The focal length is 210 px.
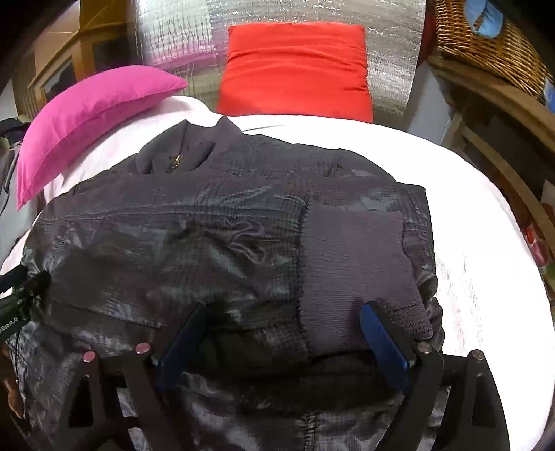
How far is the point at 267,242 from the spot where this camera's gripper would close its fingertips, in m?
0.038

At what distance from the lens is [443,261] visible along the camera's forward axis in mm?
160

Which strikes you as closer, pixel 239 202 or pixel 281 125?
pixel 239 202

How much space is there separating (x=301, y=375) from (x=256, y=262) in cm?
6.9

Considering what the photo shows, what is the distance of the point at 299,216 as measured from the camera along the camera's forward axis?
0.452 ft

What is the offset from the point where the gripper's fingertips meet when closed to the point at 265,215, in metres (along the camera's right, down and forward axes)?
(-0.012, -0.054, 0.007)

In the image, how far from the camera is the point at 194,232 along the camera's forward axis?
13.6cm

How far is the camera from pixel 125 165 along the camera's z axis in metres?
0.246

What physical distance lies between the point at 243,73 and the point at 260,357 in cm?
57.4

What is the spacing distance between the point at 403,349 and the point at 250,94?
53.0 cm

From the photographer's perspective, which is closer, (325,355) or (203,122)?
(325,355)

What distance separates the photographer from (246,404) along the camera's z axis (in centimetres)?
8.2

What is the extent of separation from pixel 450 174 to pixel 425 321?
0.319m

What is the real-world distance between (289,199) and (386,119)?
2.358 feet

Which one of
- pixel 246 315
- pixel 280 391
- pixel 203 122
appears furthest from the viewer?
pixel 203 122

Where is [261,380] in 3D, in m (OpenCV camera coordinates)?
(-0.010, 0.069, 0.092)

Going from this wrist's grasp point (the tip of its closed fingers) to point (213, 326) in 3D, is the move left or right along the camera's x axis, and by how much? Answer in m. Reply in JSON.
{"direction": "left", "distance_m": 0.038}

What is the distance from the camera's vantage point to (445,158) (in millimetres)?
314

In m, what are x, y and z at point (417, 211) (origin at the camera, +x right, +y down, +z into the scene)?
(0.110, -0.026, 0.147)

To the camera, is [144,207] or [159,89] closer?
[144,207]

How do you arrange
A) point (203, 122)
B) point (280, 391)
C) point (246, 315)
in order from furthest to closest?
point (203, 122) > point (246, 315) > point (280, 391)

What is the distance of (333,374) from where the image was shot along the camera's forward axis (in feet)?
0.301

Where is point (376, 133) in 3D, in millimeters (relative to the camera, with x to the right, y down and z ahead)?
(182, -211, 340)

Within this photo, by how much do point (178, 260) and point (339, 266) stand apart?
0.100m

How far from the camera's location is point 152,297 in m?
0.111

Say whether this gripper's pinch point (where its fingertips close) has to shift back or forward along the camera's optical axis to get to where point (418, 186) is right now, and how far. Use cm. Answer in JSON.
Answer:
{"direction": "forward", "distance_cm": 3.4}

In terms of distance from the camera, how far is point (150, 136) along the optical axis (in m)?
0.275
